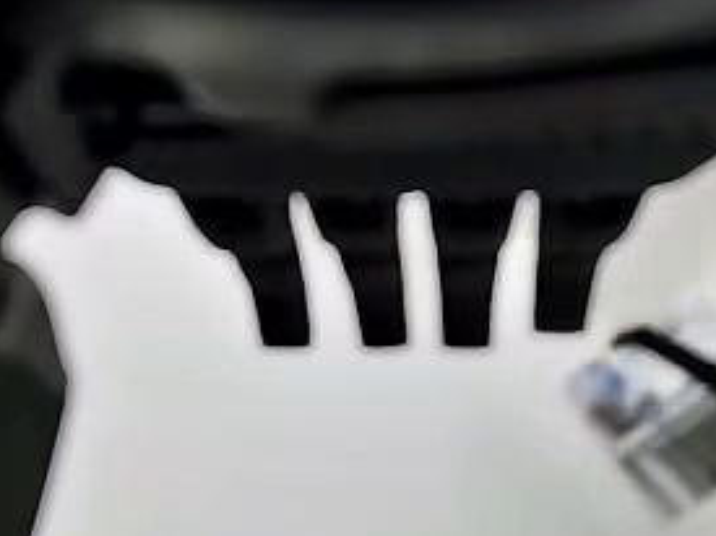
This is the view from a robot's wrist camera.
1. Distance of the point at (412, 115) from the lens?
6.5 cm
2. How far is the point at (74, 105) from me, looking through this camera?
7.0 cm
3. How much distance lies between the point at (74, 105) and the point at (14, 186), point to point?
1.2 cm
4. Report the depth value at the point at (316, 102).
6.4 cm
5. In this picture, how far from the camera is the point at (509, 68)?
6.0 cm
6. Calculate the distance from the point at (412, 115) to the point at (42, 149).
3.3 cm
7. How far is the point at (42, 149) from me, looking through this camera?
7.3 cm
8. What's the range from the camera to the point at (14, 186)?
7.6 cm
